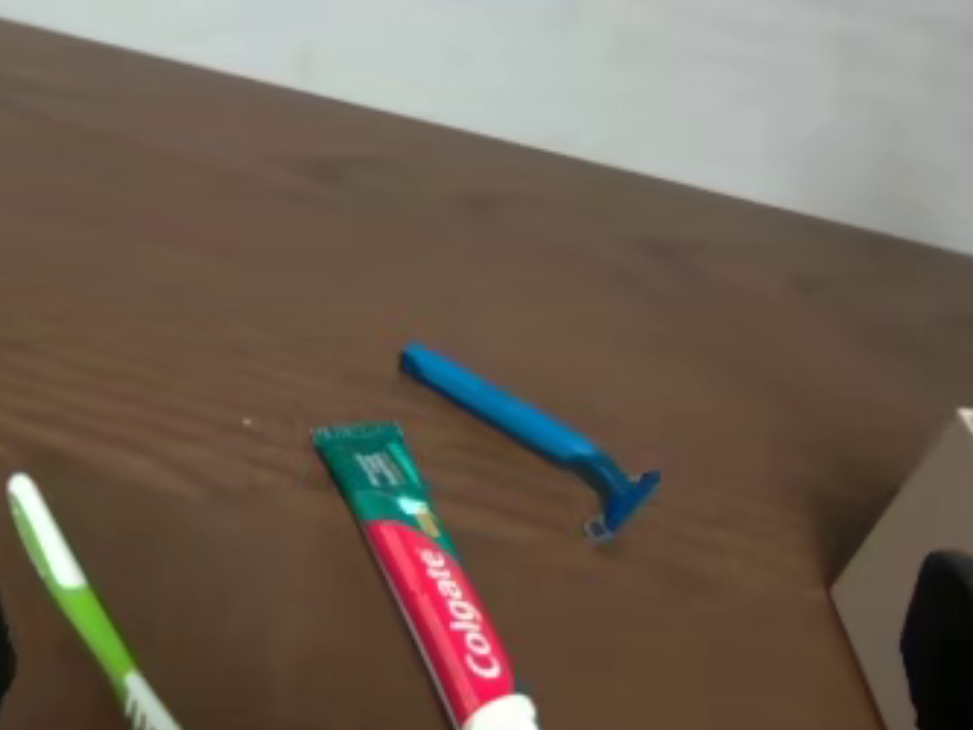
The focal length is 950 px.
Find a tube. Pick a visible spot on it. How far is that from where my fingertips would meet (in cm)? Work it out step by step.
Where the fingertips would meet: pixel (424, 606), depth ≈ 9.5 cm
Tube: pixel (363, 448), depth ≈ 33.5 cm
Forward = object depth - fingertip depth = 33.5 - 9.5 = 24.0 cm
Right of the fingertips ≈ -2.4 cm
Down from the fingertips ≈ 2.9 cm
Straight-line distance = sqrt(forward^2 + right^2 + down^2) = sqrt(24.0^2 + (-2.4)^2 + 2.9^2) = 24.3 cm
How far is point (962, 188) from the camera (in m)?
0.626
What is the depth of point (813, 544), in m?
0.369
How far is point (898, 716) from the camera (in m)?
0.296
